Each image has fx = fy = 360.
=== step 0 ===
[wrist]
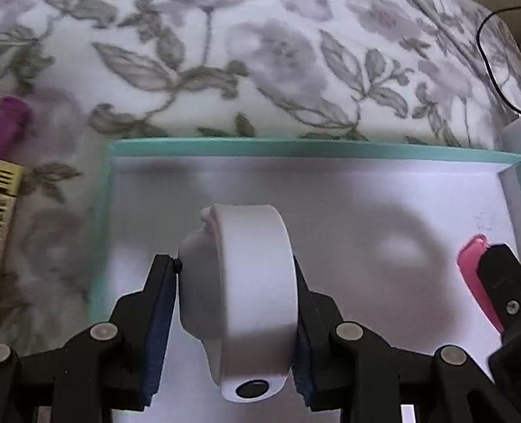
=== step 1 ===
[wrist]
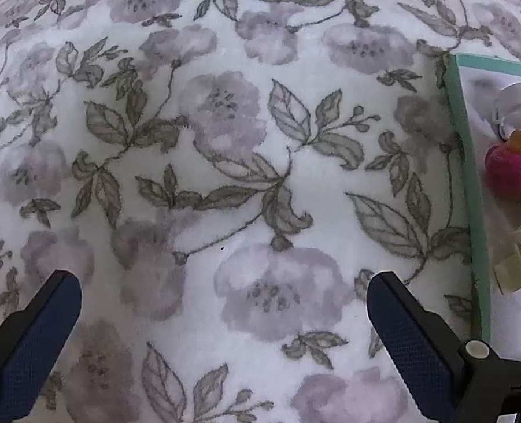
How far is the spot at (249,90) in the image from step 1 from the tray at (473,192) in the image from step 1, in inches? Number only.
6.7
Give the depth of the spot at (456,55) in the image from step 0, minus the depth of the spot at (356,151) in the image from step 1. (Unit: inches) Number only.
2.2
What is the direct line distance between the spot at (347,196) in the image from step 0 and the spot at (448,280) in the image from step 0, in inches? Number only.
3.5
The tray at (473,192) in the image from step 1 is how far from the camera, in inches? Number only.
7.6
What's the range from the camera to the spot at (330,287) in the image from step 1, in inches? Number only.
8.0
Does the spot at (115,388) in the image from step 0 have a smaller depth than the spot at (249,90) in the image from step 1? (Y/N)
Y
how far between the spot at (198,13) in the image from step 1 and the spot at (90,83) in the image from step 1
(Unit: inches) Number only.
4.5
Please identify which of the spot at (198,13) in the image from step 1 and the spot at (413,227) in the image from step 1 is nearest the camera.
spot at (413,227) in the image from step 1
